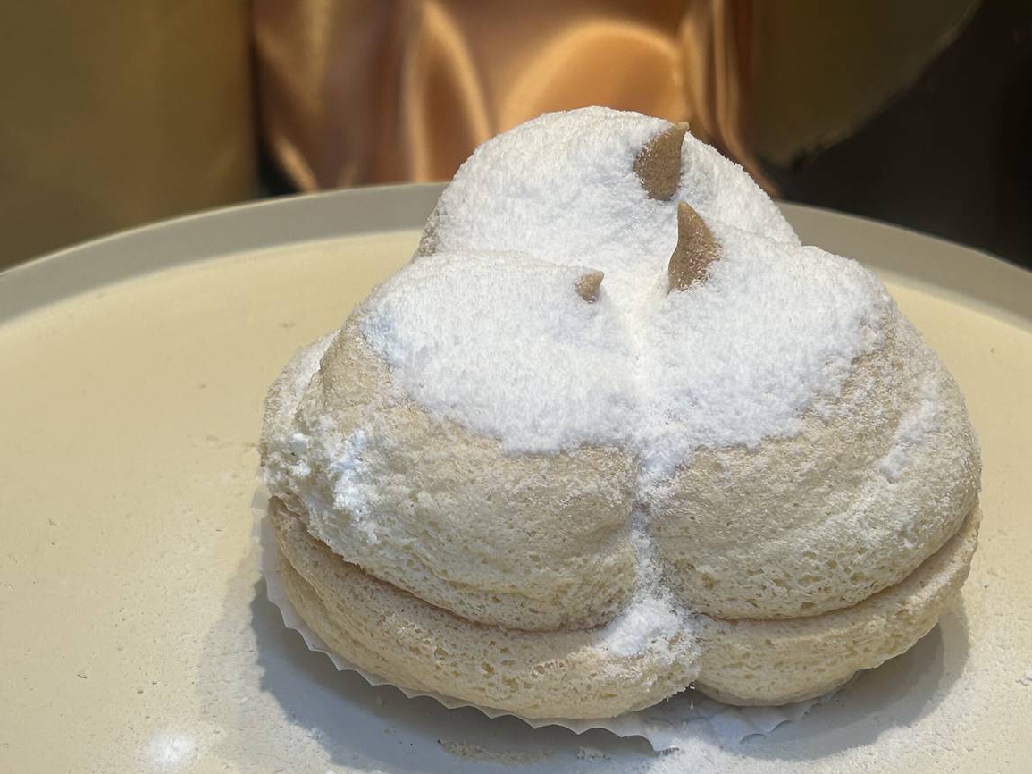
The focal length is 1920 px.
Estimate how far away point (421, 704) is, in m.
0.257
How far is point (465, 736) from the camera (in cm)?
25.2
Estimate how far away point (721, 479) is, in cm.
23.3
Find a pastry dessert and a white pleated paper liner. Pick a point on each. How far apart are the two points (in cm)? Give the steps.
Pastry dessert: at (620, 443), depth ≈ 23.5 cm
White pleated paper liner: at (633, 724), depth ≈ 24.7 cm
Difference across the image ≈ 3.6 cm
Depth difference = 24.7 - 23.5 = 1.2 cm
Straight-line distance = sqrt(difference across the image^2 + depth difference^2) = sqrt(3.6^2 + 1.2^2) = 3.8 cm
